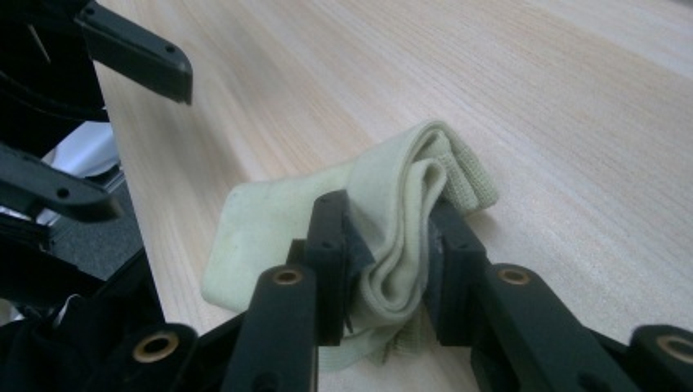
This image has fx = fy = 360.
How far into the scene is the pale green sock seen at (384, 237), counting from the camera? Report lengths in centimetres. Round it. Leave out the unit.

8

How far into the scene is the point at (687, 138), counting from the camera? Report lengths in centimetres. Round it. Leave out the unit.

10

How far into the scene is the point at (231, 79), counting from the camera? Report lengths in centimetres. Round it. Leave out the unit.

19

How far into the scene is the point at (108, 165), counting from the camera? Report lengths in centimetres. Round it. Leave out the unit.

121

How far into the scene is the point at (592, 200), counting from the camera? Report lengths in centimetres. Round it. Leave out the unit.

10

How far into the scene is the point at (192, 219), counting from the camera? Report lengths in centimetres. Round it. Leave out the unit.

16

